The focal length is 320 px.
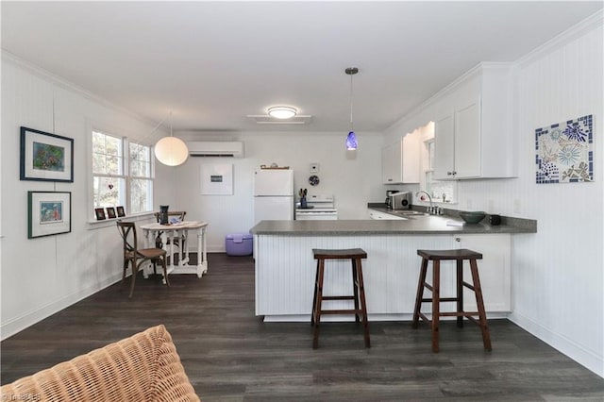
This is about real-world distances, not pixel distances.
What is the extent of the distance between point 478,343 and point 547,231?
1054mm

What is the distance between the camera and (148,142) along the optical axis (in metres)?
5.31

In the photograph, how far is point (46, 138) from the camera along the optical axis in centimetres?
311

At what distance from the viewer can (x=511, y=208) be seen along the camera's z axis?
116 inches

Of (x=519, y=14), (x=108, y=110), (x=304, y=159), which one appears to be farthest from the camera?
(x=304, y=159)

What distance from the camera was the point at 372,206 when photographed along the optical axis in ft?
20.7

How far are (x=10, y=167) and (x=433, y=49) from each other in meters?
3.70

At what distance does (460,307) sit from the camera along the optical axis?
280cm

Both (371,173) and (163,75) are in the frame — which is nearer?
(163,75)

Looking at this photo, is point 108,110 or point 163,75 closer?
point 163,75

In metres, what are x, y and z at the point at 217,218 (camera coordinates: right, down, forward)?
(-1.67, 0.34, 6.28)

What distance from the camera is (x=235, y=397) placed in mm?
1889

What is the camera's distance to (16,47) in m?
2.57

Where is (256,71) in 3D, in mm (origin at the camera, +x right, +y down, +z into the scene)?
(-438, -1241, 3043)

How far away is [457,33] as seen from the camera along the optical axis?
2.34 metres

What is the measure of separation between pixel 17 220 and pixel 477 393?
3.78 metres

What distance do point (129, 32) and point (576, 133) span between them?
330 cm

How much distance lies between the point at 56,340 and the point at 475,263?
343 cm

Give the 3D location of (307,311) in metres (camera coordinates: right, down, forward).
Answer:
(0.05, 1.02, 2.94)

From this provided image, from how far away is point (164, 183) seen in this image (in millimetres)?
5883

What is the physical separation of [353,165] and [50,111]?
4704 mm

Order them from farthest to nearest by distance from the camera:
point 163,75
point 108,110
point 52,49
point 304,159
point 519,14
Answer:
point 304,159 > point 108,110 > point 163,75 > point 52,49 > point 519,14

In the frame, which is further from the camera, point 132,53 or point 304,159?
point 304,159
